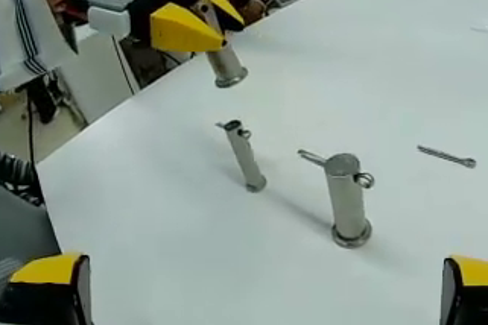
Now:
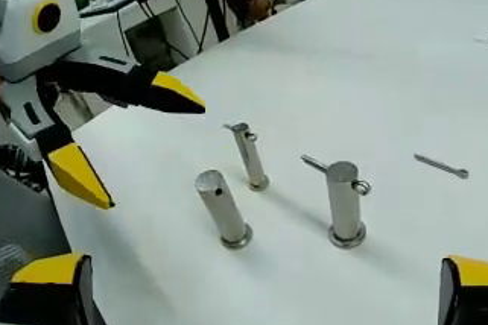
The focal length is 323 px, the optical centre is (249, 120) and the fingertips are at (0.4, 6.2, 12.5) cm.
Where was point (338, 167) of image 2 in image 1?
[337, 160]
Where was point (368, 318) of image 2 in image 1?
[372, 320]
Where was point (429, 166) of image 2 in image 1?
[433, 157]
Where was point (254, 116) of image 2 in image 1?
[247, 113]
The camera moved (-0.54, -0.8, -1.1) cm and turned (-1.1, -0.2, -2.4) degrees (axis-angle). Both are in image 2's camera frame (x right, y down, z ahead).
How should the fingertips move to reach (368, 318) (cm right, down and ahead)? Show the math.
Same point in image 1: (372, 320)
Lens distortion: too large to triangulate
Depth ≈ 15.8 cm
Right of the camera ≈ 7.1 cm
Down from the camera ≈ 11.9 cm
Offset = (right, down, depth) − fingertips = (7.1, 11.9, 15.8) − (0.4, 6.2, 12.5) = (6.7, 5.7, 3.3) cm
Would the fingertips close on that exact spot? no
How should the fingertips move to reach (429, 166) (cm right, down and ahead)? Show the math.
Same point in image 1: (433, 157)
Lens distortion: too large to triangulate
Depth ≈ 24.2 cm
Right of the camera ≈ 15.2 cm
Down from the camera ≈ 4.0 cm
Offset = (right, down, depth) − fingertips = (15.2, 4.0, 24.2) − (0.4, 6.2, 12.5) = (14.8, -2.2, 11.7) cm
Would the fingertips close on that exact spot? no
